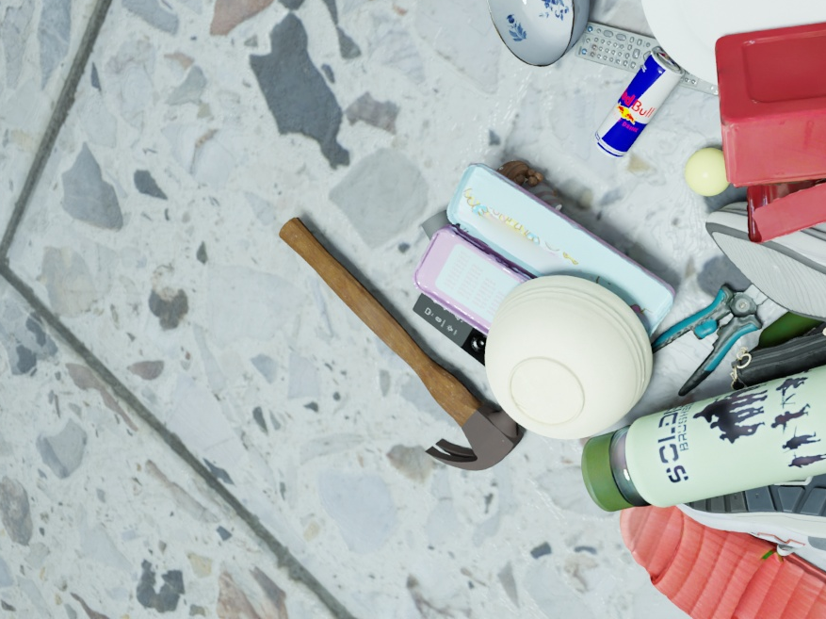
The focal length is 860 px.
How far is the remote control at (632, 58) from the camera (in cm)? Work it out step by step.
Edges: (575, 47), (716, 86)
Real size across the line of sight ≈ 12.5 cm
Size in pixels = sqrt((716 - 575)^2 + (86 - 47)^2) = 146 px
Distance from the camera = focal length * real size / size in pixels = 860 * 12.5 / 146 = 73.6 cm
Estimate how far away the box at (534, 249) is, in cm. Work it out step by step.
Edges: (450, 199), (653, 333)
Real size across the line of sight ≈ 21.7 cm
Size in pixels = sqrt((653 - 450)^2 + (333 - 199)^2) = 243 px
Distance from the camera = focal length * real size / size in pixels = 860 * 21.7 / 243 = 76.8 cm
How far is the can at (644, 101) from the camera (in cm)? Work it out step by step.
Edges: (670, 58), (602, 150)
Real size across the line of sight ≈ 9.6 cm
Size in pixels = sqrt((670 - 602)^2 + (150 - 58)^2) = 114 px
Distance from the camera = focal length * real size / size in pixels = 860 * 9.6 / 114 = 72.4 cm
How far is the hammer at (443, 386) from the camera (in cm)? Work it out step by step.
Edges: (279, 234), (510, 452)
Real size across the line of sight ≈ 31.6 cm
Size in pixels = sqrt((510 - 279)^2 + (452 - 234)^2) = 318 px
Distance from the camera = focal length * real size / size in pixels = 860 * 31.6 / 318 = 85.5 cm
